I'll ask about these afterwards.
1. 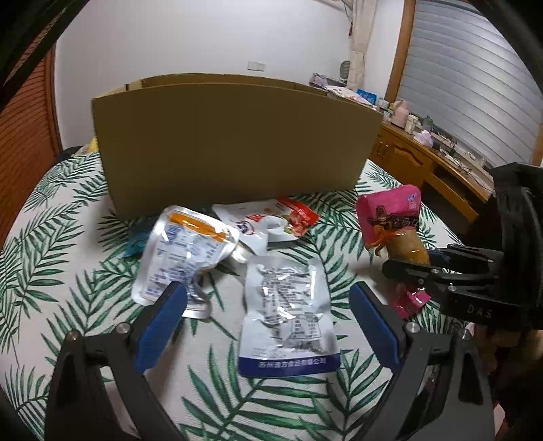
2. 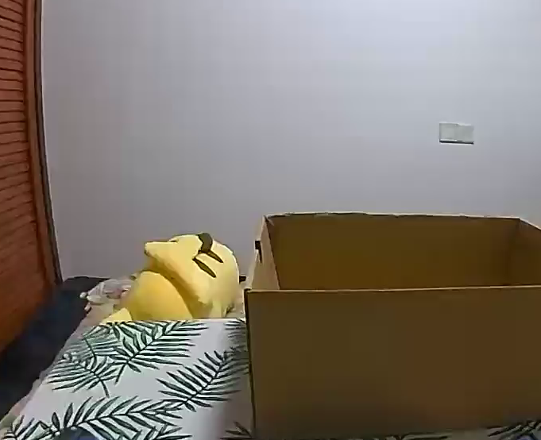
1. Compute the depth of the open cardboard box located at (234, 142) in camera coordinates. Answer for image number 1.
Roughly 16.8 cm.
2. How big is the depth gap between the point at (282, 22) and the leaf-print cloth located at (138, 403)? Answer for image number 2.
Roughly 163.0 cm.
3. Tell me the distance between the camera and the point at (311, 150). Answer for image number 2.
Roughly 214.1 cm.
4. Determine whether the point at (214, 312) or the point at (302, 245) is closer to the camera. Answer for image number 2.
The point at (302, 245).
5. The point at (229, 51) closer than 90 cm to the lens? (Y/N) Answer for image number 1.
N.
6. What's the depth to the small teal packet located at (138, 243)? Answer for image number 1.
Roughly 14.7 cm.
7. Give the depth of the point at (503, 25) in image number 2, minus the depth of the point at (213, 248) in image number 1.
184.7 cm.
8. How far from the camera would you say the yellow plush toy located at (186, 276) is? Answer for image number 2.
Roughly 103.1 cm.
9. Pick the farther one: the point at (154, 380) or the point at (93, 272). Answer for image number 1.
The point at (93, 272).
